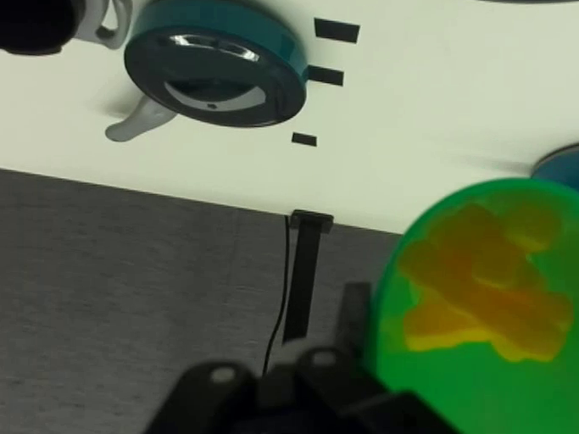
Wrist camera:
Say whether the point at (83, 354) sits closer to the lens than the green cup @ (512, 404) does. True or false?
false

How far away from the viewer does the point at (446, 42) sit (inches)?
Looks like 14.9 inches.

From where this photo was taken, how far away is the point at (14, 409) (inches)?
42.4 inches from the camera.

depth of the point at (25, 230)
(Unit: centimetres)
Depth: 119.2 centimetres.

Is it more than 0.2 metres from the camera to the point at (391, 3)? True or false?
true

